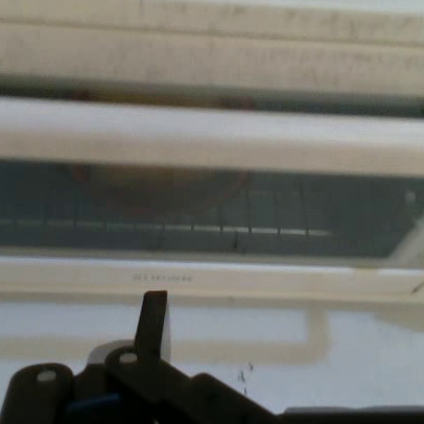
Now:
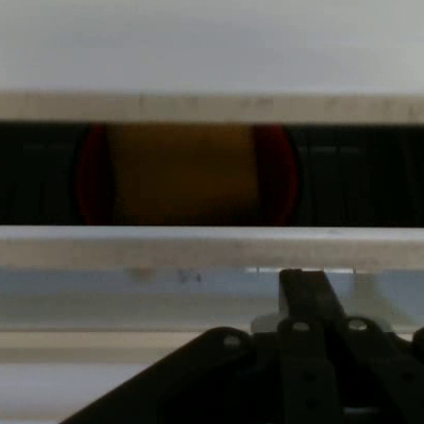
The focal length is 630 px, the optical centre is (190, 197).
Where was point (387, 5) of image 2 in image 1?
out of view
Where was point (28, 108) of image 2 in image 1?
[48, 5]
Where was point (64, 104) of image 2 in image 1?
[77, 3]
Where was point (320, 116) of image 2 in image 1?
[280, 25]
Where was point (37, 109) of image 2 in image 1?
[55, 6]
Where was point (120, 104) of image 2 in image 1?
[123, 5]
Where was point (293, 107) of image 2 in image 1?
[260, 15]
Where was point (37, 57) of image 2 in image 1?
out of view
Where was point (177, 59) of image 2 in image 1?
out of view
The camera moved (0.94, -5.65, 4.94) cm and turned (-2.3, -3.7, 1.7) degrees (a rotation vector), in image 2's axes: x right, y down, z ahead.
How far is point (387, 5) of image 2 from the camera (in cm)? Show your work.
Match in image 1: out of view, so can't triangulate
Estimated depth ~ 21.2 cm
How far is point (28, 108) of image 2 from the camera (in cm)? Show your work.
Match in image 1: (48, 5)
Lens distortion: small
Without the rotation = (48, 5) rotated by (2.3, 3.7, -1.7) degrees = (83, -17)
Disparity in y = -17 - 108 = -125 px
Pixels from centre = -17 - 197 = -214 px
Depth = (focal length * move down - pixels from centre * move ahead) / disparity = (630 * (-5.65) - (-214) * 4.94) / (-125) = (-3559.5 - (-1057.16)) / (-125) = -2502.34 / (-125) = 20.0 cm
